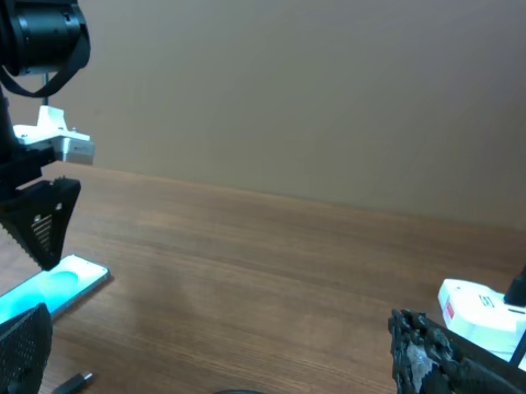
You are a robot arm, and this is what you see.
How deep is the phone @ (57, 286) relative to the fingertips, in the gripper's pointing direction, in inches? Around 9.2 in forward.
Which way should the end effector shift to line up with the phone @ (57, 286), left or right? Confirmed: left.
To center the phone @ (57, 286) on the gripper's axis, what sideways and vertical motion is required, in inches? It's 7.1 in left and 6.9 in down.
